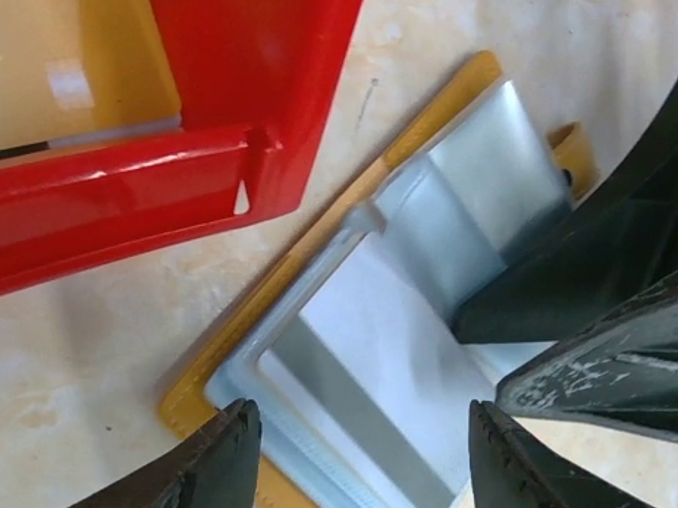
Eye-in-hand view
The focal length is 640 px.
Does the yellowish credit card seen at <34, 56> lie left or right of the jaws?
left
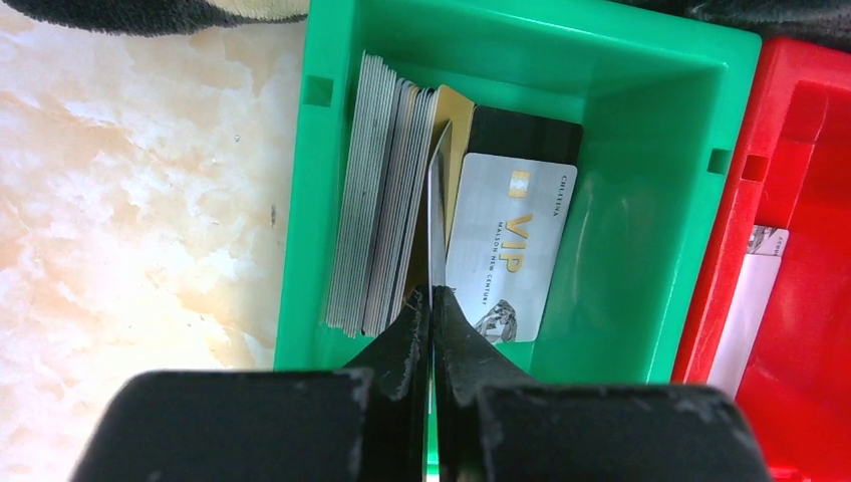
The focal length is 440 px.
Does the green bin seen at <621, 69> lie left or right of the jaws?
right
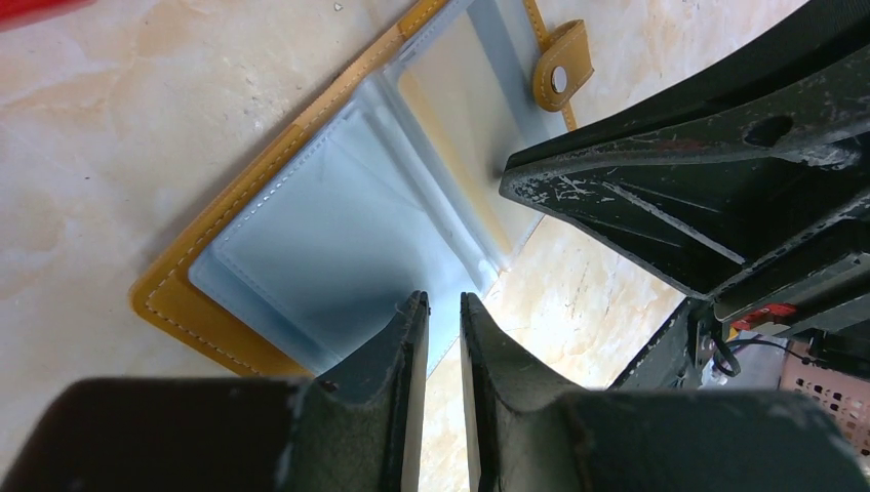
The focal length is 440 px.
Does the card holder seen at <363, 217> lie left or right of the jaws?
left
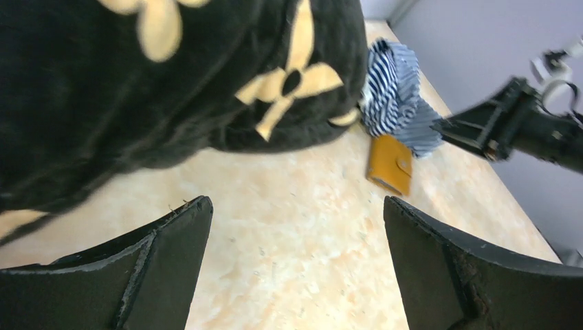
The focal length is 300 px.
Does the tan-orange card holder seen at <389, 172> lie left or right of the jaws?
right
